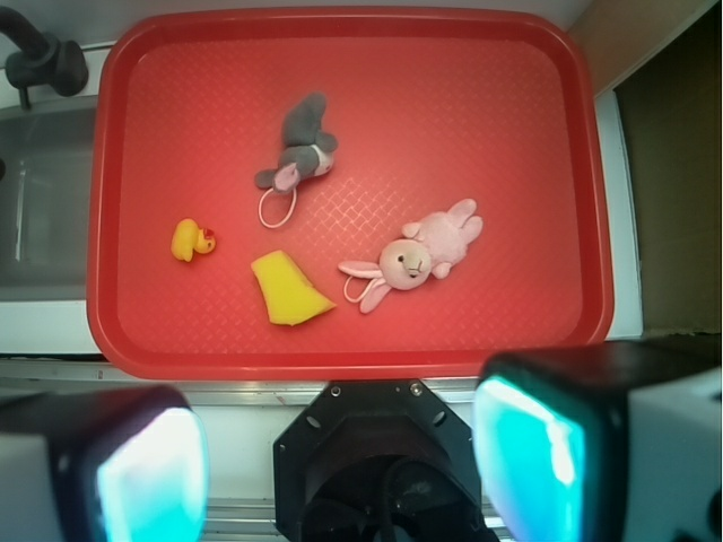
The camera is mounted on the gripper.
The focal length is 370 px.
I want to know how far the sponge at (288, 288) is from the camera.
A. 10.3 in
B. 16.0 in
A.
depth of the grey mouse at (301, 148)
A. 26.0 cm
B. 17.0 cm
A.
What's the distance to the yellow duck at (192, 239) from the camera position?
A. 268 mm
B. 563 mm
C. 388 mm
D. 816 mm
A.
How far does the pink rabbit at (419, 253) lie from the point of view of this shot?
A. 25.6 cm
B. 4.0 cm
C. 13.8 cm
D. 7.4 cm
A.
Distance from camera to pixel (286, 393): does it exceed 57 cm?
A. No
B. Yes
A.
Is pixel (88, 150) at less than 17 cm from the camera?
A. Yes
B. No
B.
